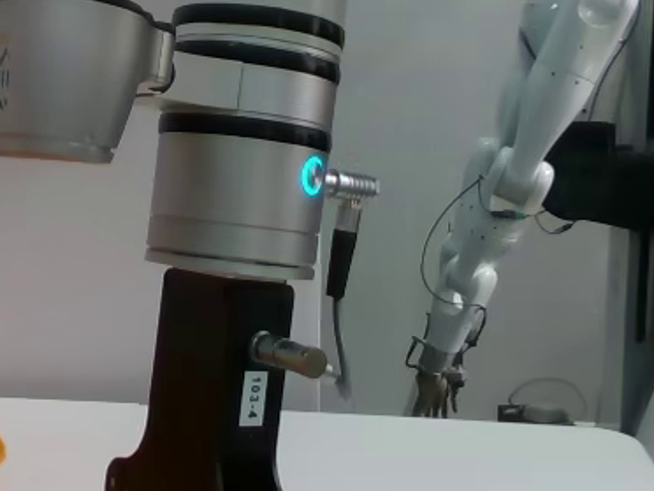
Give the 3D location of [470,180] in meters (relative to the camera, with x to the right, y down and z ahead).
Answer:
(0.259, -0.119, 1.977)

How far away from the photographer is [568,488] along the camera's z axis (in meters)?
0.600

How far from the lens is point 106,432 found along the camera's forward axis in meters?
0.671

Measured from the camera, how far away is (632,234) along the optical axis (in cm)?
197.9

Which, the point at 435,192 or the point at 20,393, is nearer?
the point at 20,393

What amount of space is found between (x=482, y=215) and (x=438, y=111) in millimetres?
983

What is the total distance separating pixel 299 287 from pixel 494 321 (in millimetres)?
1744

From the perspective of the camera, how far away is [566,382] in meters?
2.366

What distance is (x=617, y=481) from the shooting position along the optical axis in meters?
0.611

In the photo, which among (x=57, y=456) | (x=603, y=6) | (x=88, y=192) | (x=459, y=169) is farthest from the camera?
(x=459, y=169)

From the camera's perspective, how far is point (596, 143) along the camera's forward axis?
1.905 meters

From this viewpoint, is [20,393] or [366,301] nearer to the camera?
[20,393]

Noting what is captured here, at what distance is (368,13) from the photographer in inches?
106.64

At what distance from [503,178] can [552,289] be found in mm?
726

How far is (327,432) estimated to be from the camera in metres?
0.680

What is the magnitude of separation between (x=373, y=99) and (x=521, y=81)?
2.785ft

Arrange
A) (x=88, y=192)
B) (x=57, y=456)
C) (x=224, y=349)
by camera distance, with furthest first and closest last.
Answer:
(x=88, y=192) > (x=57, y=456) > (x=224, y=349)

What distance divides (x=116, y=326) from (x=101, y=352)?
0.075 feet

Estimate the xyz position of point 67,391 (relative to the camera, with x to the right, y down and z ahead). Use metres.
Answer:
(-0.188, 0.107, 0.769)

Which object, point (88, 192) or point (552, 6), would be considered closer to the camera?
point (88, 192)

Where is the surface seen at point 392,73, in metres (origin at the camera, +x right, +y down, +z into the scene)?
(0.166, -0.437, 2.731)

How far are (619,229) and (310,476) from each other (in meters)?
1.525

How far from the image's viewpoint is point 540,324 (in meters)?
2.447
